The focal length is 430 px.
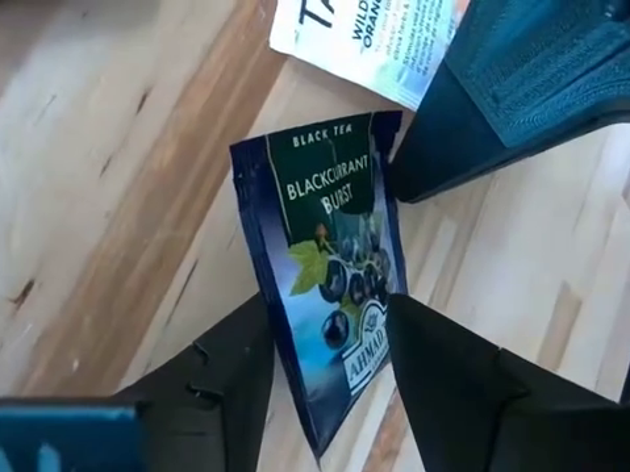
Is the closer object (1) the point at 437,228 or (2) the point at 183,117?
(2) the point at 183,117

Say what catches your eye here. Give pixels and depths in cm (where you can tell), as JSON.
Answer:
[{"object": "dark blackcurrant tea sachet", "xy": [329, 257]}, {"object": "white-and-orange sachet", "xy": [374, 38], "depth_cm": 11.8}]

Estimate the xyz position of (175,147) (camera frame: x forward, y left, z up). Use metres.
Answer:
(0.090, 0.030, 0.019)

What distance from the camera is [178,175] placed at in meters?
0.091

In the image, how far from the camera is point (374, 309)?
11.9cm

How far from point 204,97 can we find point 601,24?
76mm

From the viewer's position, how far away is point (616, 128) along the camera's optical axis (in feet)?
0.763

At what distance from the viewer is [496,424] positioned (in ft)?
0.200

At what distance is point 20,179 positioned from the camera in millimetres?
73

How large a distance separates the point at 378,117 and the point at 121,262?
0.075m

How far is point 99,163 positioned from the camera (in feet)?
0.266

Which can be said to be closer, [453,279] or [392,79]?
[392,79]

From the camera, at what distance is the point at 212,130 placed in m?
0.094

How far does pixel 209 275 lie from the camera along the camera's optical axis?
0.098 metres

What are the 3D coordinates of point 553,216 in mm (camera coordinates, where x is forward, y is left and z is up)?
(199, -109, 9)

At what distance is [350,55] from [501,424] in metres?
0.094

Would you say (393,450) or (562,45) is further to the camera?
(393,450)

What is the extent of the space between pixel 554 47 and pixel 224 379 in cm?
8.3
